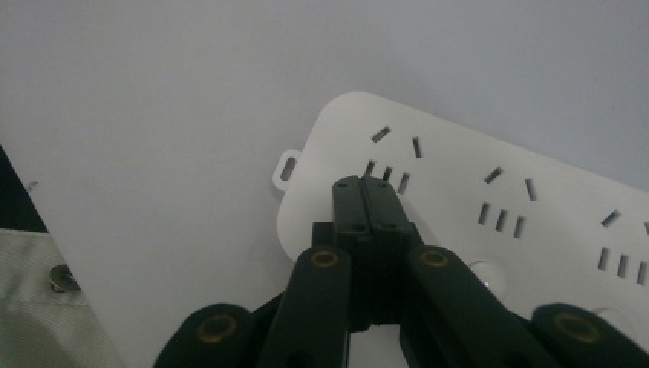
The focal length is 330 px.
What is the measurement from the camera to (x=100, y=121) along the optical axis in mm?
153

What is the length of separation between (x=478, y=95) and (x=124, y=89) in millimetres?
167

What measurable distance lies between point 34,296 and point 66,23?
0.425ft

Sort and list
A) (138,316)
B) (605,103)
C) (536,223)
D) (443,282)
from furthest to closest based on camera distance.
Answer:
1. (605,103)
2. (138,316)
3. (536,223)
4. (443,282)

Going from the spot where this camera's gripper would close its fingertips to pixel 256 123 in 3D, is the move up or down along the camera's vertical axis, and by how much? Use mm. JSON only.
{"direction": "up", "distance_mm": 36}

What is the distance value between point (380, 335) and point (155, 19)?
18.1cm

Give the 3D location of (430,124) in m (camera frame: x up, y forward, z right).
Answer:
(0.022, 0.119, 0.039)

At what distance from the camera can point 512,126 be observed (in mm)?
153

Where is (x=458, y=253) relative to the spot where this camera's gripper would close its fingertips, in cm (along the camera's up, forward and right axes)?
(-1.5, -0.3, 3.6)

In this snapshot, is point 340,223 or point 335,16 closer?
point 340,223

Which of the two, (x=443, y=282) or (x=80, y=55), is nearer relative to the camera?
(x=443, y=282)

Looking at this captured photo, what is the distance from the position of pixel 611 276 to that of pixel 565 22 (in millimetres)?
126

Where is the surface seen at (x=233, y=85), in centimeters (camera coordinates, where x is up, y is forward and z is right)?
(4.7, 15.7, -4.2)

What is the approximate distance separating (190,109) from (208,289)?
0.266ft

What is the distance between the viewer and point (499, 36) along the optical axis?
0.531 ft

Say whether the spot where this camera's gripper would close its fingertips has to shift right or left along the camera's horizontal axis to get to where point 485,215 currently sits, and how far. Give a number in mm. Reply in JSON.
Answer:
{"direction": "right", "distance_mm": 46}

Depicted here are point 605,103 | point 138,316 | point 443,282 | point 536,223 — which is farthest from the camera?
point 605,103

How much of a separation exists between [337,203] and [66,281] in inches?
5.17

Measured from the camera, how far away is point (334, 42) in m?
0.161

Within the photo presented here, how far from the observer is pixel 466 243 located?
0.111m

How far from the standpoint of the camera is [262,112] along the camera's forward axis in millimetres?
154

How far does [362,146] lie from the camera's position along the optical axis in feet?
0.387

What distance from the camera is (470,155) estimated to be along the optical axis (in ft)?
0.384

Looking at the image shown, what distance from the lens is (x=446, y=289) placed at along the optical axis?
0.061 metres

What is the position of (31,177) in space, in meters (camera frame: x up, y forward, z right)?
(0.003, 0.147, -0.130)

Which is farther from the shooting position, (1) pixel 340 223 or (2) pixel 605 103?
(2) pixel 605 103

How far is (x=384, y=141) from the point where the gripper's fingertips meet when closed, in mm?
27
